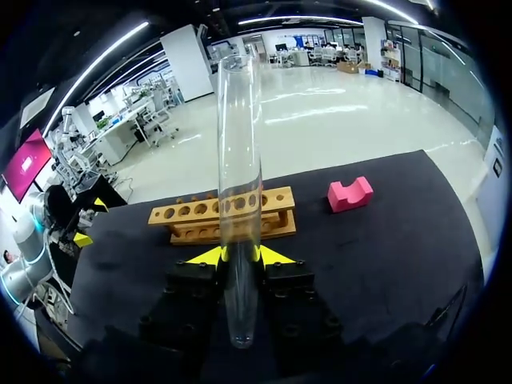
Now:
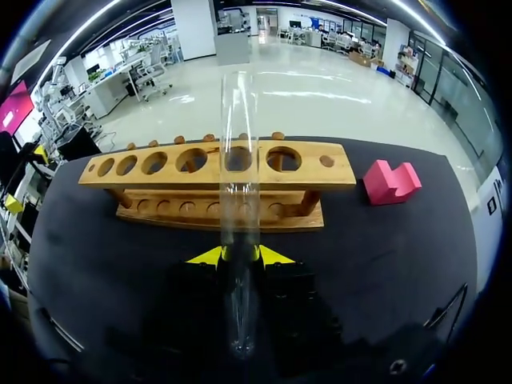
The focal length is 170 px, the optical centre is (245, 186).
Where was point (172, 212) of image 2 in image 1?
[208, 235]
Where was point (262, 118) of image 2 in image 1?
[267, 149]
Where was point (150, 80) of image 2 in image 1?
[157, 126]
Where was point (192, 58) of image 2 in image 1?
[192, 98]
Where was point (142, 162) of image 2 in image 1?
[192, 209]
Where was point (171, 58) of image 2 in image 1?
[172, 101]
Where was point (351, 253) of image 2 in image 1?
[318, 245]
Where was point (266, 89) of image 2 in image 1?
[266, 119]
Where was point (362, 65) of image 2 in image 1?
[351, 73]
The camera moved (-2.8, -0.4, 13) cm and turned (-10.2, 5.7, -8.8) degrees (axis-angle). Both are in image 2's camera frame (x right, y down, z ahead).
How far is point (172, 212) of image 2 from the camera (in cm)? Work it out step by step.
Match in image 1: (208, 235)
Lens distortion: too large to triangulate
Estimated depth: about 16.4 cm
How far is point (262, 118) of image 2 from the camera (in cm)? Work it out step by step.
Match in image 1: (267, 149)
Lens distortion: small
Corrected for the turn = (267, 149) rotated by (10.2, -5.7, 8.8) degrees = (259, 119)
Disparity in x = 259 - 262 = -3 px, too small to triangulate
Estimated depth: about 169.2 cm
